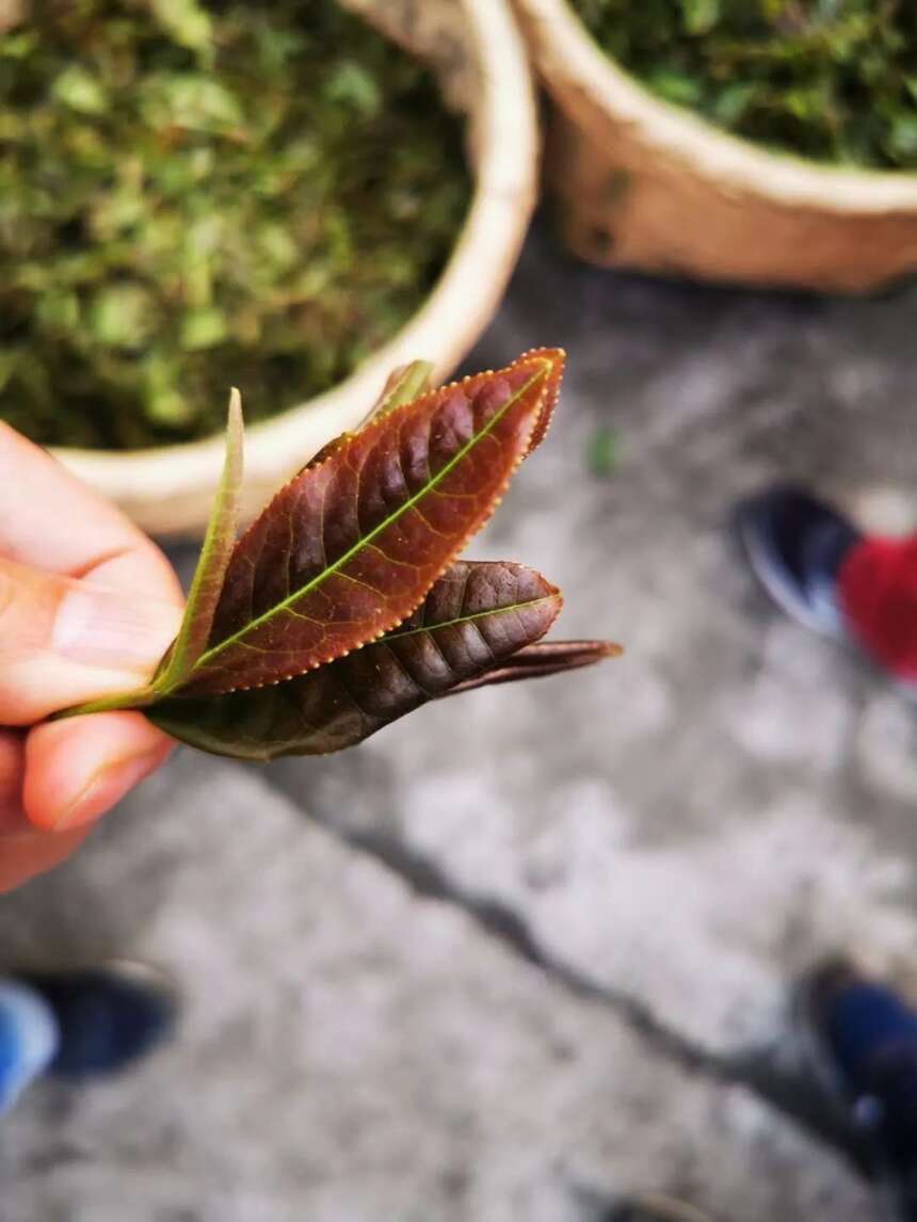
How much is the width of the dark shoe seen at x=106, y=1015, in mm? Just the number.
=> 106
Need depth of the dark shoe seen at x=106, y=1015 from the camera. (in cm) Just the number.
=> 163.8
